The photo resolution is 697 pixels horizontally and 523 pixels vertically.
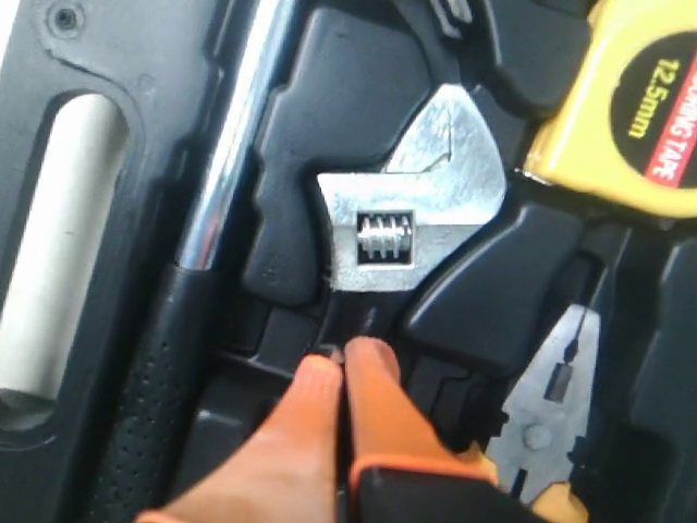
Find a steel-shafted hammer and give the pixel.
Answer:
(229,142)

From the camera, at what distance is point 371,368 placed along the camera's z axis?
3.95 inches

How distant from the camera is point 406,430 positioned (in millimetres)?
81

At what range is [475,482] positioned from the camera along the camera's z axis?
0.068m

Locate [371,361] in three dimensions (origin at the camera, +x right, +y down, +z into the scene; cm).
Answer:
(0.5, 2.4, 10.4)

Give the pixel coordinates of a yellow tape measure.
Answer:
(644,98)

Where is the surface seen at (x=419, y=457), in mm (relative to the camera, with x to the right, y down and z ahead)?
(10, 30, 74)

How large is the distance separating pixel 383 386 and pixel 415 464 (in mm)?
23

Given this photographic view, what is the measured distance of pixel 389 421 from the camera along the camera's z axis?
3.27 inches

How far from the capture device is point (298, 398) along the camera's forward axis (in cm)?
9.0

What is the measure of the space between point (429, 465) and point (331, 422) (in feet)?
0.060

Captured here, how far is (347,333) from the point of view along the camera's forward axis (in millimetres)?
146

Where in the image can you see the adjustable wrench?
(414, 234)

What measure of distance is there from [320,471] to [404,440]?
0.014 m

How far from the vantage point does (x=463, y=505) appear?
0.204ft

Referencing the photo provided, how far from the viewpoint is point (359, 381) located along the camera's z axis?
9.6 cm
